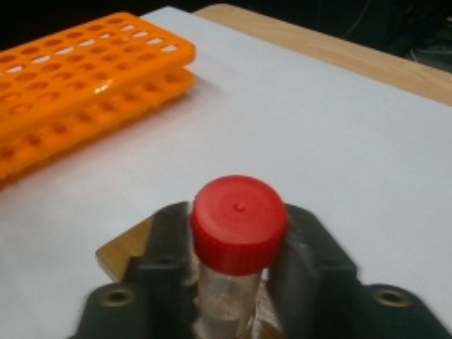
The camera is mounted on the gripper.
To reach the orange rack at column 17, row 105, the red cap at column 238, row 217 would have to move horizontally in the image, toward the left.
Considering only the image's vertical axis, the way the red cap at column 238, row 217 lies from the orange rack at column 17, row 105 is down.
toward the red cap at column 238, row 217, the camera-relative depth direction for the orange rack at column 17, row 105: closer
